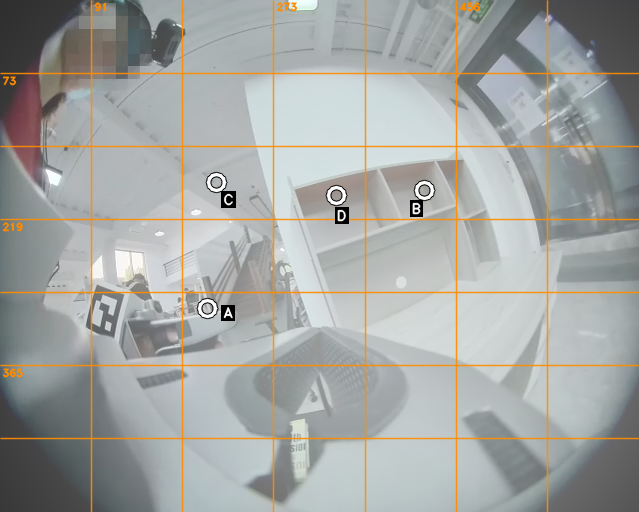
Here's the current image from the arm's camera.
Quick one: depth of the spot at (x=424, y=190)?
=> 608 mm
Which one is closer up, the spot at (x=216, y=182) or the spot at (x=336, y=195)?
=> the spot at (x=336, y=195)
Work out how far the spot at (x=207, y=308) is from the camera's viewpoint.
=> 3146 mm
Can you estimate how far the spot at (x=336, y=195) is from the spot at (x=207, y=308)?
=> 4173 mm
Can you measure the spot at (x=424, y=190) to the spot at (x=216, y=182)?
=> 2945 mm
